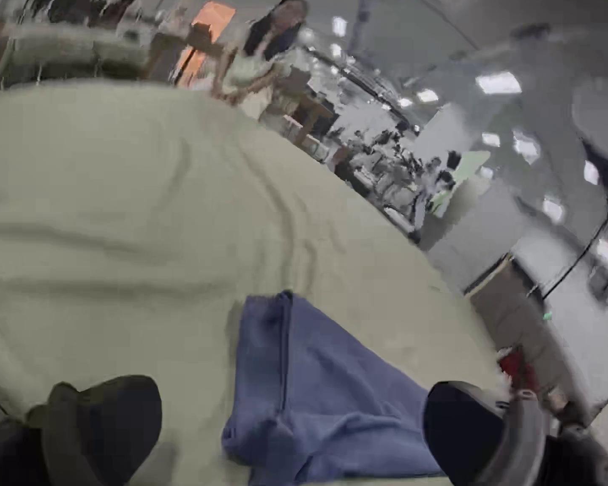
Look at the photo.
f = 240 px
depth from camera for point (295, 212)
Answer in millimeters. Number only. 425
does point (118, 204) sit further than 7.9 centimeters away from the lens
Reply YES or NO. YES
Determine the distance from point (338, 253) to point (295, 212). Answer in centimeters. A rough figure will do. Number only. 10
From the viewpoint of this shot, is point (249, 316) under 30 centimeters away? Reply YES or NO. YES
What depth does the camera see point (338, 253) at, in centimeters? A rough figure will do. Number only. 42
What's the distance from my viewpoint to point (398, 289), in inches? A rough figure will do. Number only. 20
